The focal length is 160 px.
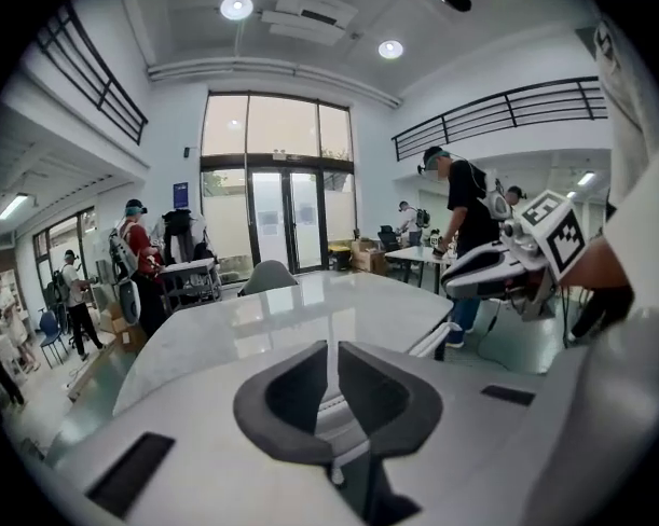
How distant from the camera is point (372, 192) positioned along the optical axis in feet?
13.168

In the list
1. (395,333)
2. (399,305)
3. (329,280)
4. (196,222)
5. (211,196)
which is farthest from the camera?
(211,196)

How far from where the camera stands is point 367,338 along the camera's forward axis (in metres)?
0.462

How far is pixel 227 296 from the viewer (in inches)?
110.67

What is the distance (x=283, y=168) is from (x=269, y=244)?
1.724m

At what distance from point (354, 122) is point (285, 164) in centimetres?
231.4

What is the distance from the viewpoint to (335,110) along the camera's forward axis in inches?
138.47

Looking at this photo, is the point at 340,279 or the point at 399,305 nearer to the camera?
the point at 399,305

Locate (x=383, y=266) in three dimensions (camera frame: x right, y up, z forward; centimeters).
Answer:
(122.1, -8.7, 358.1)

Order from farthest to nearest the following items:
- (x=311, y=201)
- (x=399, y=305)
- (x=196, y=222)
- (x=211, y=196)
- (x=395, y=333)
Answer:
(x=311, y=201)
(x=211, y=196)
(x=196, y=222)
(x=399, y=305)
(x=395, y=333)

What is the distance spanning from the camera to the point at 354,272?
12.540ft

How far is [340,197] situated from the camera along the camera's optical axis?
4.033 metres

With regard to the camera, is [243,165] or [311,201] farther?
[311,201]

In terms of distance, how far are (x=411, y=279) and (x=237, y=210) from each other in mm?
3826

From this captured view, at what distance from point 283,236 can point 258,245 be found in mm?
578

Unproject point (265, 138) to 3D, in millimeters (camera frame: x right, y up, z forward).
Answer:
(-1426, 2762, 2970)

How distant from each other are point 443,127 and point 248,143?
4461 mm

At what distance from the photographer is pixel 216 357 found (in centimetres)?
39.4

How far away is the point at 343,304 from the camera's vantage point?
706 mm

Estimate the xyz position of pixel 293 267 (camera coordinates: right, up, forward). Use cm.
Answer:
(-83.8, -11.5, 378.7)

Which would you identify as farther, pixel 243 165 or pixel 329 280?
pixel 243 165

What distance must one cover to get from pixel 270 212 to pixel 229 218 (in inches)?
34.30

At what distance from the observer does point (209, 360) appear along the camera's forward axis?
14.81 inches
